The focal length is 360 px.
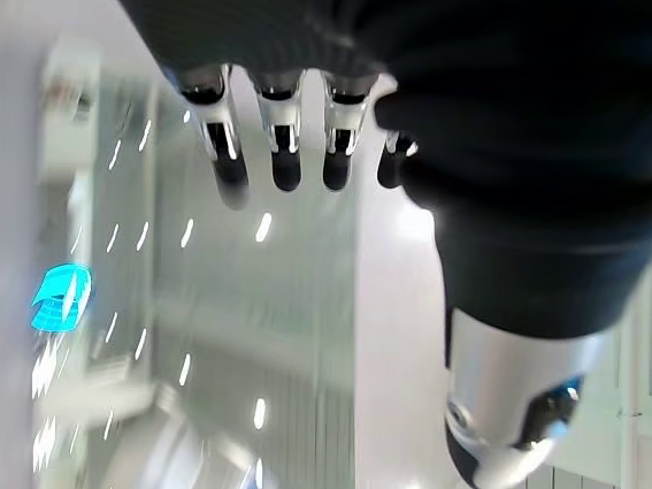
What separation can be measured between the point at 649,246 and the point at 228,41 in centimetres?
10.0

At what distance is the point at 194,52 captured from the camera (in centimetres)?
8.3

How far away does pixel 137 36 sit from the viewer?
1.731ft

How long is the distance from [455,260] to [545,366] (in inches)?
2.42

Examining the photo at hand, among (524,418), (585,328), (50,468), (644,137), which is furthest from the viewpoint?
(50,468)

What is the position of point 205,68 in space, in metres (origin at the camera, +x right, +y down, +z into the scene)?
(-0.031, -0.045, 0.096)

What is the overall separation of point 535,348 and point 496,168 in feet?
0.25

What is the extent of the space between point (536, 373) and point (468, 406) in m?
0.04

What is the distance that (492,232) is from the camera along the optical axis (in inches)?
3.07

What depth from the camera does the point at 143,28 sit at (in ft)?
0.26

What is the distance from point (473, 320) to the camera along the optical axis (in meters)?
0.13

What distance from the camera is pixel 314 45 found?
0.244ft

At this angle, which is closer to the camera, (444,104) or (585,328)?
(444,104)

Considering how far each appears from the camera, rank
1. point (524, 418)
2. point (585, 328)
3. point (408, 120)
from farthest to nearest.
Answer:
point (524, 418) → point (585, 328) → point (408, 120)

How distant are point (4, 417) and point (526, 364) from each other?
53.6cm

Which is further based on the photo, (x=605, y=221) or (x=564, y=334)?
(x=564, y=334)

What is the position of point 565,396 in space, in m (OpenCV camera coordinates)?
(0.091, 0.058, 0.134)

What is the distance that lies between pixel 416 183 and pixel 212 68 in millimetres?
58

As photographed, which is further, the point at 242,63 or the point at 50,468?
the point at 50,468

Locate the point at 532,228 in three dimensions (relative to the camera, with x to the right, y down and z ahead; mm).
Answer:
(41, -3, 71)

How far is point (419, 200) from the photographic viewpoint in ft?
0.28

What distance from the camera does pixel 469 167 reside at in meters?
0.07

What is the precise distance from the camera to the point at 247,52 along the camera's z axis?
0.08 meters
